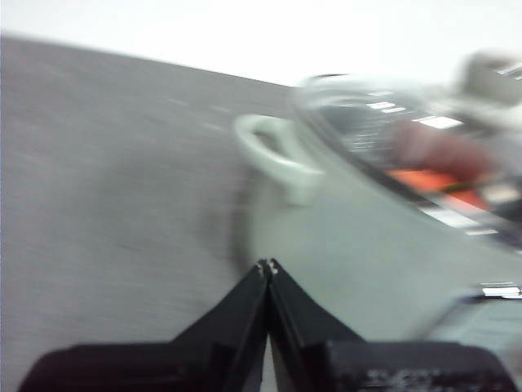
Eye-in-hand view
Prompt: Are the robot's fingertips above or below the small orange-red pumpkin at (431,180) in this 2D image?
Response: Below.

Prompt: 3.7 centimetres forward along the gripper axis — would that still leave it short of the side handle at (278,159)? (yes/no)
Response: Yes.

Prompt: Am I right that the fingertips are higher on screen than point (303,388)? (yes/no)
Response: Yes.

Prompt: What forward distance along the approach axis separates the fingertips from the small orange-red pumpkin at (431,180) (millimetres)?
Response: 152

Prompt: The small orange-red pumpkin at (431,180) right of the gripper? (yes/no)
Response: Yes.

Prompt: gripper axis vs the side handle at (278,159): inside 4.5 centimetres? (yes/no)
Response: Yes.

